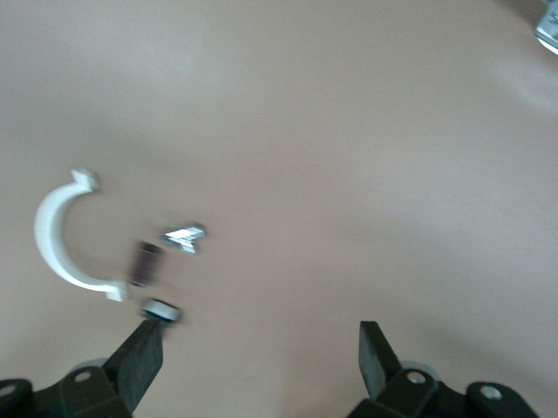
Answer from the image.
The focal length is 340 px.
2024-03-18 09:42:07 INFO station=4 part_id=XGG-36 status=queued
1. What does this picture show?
A slightly blurry view past two black gripper fingers shows a white curved piece and a few small dark and shiny objects on a plain pale surface.
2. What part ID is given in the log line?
The part ID is XGG-36.
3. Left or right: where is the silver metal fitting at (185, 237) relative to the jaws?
left
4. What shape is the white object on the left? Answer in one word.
Curved
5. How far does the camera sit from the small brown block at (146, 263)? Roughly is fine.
approximately 50 centimeters
